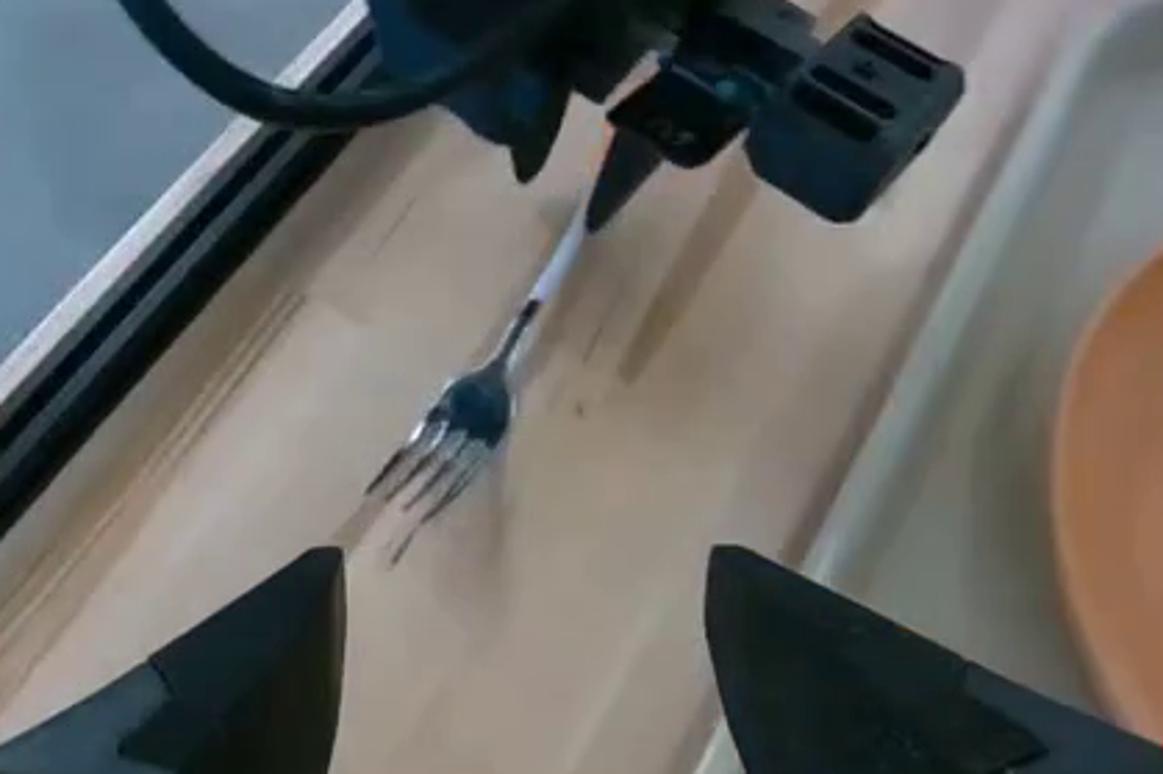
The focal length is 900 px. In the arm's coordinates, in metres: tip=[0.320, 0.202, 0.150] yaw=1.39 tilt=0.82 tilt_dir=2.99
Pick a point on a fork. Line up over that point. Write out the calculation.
Fork: at (492, 400)
Spot straight below the gripper: (519, 763)
Offset right in the picture ≈ -0.005 m
Offset up in the picture ≈ 0.113 m
Picture right, in the arm's axes = (cos(yaw), sin(yaw)) = (cos(1.39), sin(1.39)) = (0.180, 0.984)
Picture up, in the arm's axes = (-sin(yaw), cos(yaw)) = (-0.984, 0.180)
Move = offset right × picture right + offset up × picture up = -0.005 × (0.180, 0.984) + 0.113 × (-0.984, 0.180) = (-0.112, 0.015) m
Target = tip + move = (0.320, 0.202) + (-0.112, 0.015) = (0.208, 0.217) m
Length of the move = √((-0.112)² + 0.015²) = 0.113 m
Lined up to begin with (within 0.02 m)? 0.113 ≥ 0.02, so no
